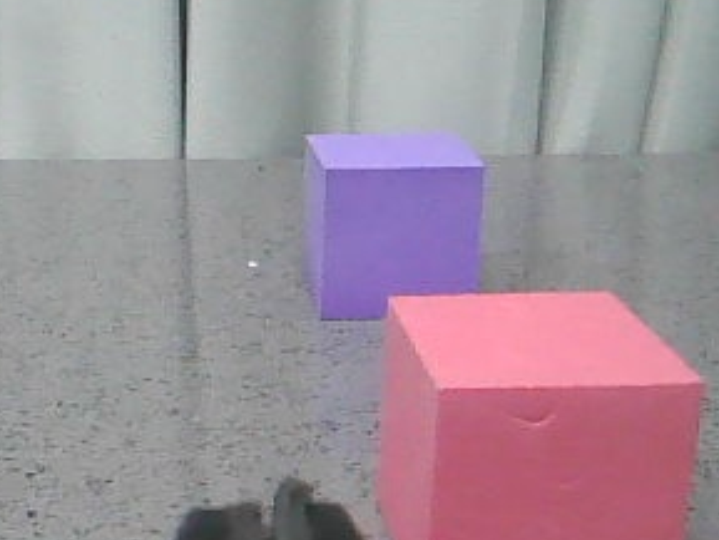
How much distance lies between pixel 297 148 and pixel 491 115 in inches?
4.60

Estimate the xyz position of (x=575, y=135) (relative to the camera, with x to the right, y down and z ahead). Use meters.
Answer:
(0.128, -0.080, 0.743)

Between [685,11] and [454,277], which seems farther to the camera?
[685,11]

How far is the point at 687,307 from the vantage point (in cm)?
49.7

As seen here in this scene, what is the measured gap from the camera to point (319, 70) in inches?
28.91

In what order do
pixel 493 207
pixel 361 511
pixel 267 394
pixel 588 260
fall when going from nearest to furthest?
pixel 361 511, pixel 267 394, pixel 588 260, pixel 493 207

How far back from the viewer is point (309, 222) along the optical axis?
19.56 inches

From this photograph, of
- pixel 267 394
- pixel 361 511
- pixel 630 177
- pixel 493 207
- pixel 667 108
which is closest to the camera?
pixel 361 511

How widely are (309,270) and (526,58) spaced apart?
0.278 metres

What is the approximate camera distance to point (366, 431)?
37.9 cm

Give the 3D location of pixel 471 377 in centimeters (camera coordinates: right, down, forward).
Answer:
(2.5, 2.4, 27.1)

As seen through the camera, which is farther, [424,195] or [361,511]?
[424,195]

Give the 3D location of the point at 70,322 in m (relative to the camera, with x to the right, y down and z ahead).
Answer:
(-0.111, 0.020, 0.462)

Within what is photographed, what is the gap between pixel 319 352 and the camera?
0.439m

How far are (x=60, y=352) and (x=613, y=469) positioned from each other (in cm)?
22.6

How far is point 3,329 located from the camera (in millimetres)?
452

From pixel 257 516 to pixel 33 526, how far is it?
0.222 metres

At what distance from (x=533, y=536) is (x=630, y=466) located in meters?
0.027

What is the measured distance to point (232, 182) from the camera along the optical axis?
66.8cm

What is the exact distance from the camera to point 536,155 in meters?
0.744

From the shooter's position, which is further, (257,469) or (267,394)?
(267,394)

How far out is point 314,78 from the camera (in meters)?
0.735

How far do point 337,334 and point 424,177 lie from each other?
6.7 cm
